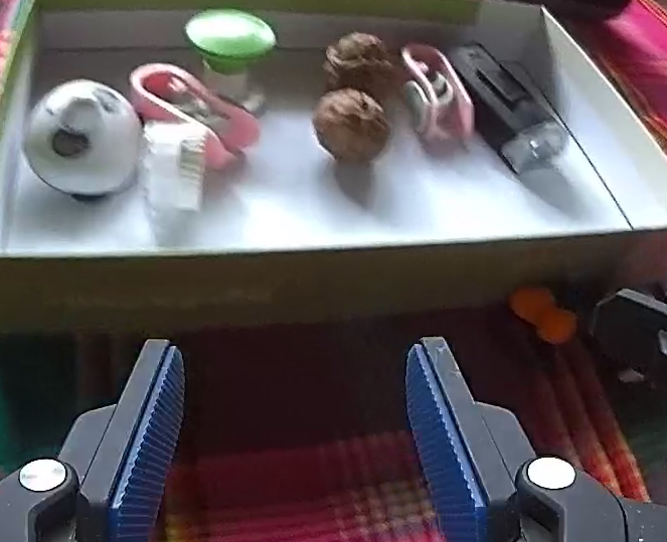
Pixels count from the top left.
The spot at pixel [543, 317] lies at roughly 184 millimetres from the camera.
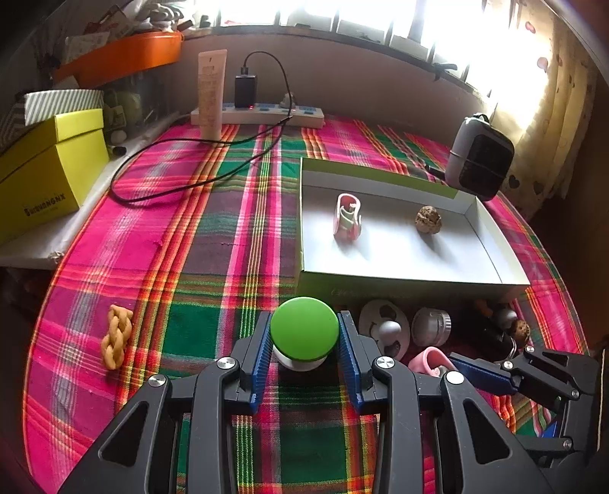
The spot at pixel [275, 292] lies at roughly 162 millimetres from the camera.
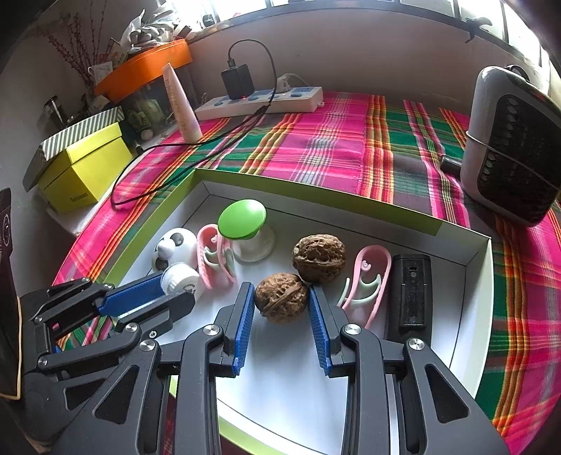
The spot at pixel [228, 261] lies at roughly 146 millimetres from the camera.
